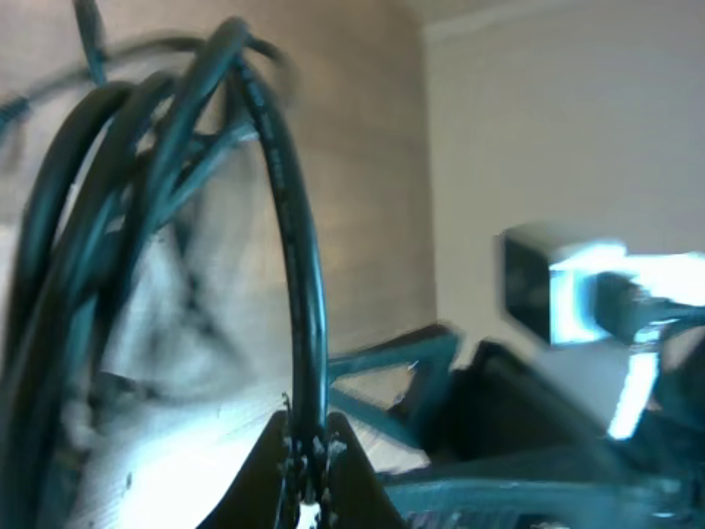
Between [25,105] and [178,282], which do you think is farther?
[178,282]

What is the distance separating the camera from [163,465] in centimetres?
36.0

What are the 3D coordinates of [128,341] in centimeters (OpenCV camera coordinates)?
(-16.4, 5.6, 33.5)

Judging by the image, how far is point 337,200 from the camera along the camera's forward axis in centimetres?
58.9

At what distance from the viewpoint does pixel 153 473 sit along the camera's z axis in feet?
1.154

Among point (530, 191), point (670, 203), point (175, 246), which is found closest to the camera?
point (175, 246)

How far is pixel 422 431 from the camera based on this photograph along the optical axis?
0.233 metres

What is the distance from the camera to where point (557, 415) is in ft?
0.580

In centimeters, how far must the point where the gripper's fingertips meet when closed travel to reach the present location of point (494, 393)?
13.3

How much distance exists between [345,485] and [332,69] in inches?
23.14

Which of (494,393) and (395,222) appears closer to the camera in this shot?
(494,393)

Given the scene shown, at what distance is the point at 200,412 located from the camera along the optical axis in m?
0.394

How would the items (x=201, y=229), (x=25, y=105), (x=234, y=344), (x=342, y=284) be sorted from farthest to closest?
(x=342, y=284) → (x=234, y=344) → (x=201, y=229) → (x=25, y=105)

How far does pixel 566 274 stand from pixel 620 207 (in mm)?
654

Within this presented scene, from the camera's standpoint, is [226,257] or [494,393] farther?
[226,257]

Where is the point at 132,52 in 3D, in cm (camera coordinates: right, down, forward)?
(-16.3, -15.8, 34.0)

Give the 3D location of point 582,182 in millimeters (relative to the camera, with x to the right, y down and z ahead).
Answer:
(349, -125, 756)

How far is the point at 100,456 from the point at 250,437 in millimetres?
158

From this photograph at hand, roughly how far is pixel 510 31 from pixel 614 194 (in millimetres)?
303

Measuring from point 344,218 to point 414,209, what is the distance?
0.233m

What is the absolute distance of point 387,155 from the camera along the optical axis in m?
0.712

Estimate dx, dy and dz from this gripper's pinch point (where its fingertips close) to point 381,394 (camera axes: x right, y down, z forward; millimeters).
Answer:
(48, 152, 591)

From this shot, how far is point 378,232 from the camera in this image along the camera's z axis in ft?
2.247

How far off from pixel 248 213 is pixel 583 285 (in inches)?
13.11

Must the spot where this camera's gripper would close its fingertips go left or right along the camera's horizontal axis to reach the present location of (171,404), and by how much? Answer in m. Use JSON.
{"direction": "left", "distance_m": 0.135}

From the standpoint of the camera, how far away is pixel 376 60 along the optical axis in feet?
2.266

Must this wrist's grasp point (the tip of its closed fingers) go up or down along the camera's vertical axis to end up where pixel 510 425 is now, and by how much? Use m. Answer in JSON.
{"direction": "down", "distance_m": 0.029}
